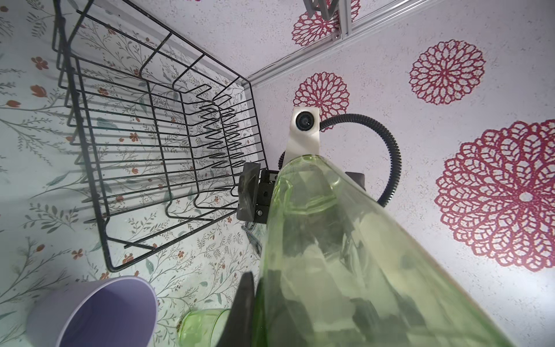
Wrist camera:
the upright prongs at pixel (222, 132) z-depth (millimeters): 617
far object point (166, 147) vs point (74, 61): point (166, 147)
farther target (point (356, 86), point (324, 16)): point (356, 86)
